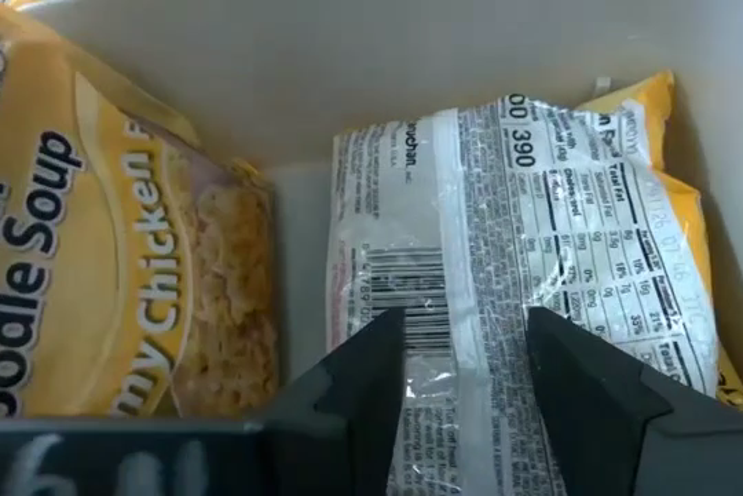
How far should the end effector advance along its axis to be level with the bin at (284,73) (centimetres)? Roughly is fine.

About 6 cm.

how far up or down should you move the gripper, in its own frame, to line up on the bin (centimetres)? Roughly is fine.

I'd say 6 cm up.

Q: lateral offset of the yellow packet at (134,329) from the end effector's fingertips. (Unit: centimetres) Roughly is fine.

Around 8 cm left.

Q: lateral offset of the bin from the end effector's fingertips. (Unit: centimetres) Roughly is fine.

About 6 cm left.

